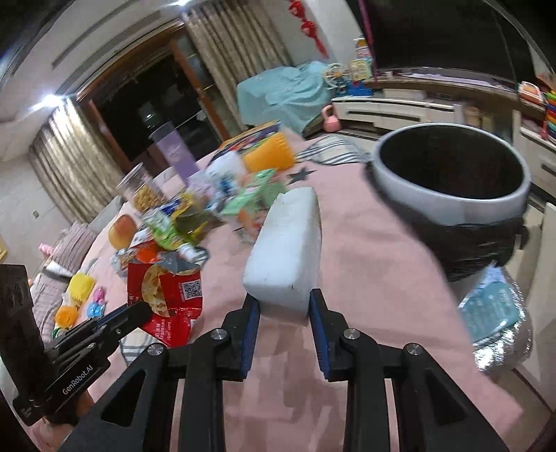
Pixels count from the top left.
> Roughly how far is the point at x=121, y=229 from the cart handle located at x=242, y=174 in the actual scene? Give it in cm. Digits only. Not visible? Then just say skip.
skip
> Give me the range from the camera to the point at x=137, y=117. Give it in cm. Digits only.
240
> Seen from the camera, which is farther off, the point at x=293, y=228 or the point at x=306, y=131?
point at x=306, y=131
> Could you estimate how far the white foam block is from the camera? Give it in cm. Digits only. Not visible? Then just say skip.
10
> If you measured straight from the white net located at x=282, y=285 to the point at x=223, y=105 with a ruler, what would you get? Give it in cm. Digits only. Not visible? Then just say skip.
skip
